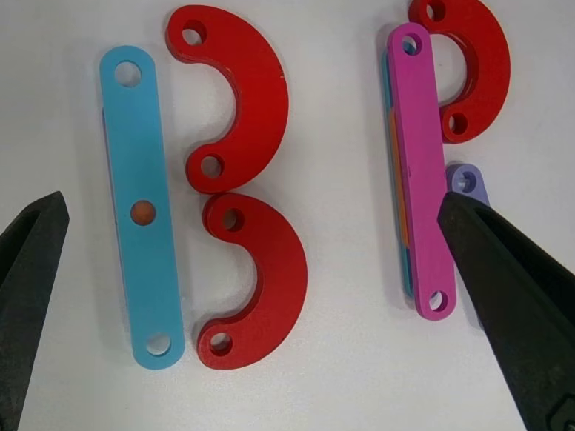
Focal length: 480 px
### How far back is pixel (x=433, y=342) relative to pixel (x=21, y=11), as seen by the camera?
0.077 metres

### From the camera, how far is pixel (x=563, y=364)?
0.085 metres

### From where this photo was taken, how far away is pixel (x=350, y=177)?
0.218 metres

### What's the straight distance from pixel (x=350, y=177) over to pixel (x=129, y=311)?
0.111 metres

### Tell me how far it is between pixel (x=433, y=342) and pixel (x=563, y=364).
0.160 metres

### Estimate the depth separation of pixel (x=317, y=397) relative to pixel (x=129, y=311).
0.044 metres

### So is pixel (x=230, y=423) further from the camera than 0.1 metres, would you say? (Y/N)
Y

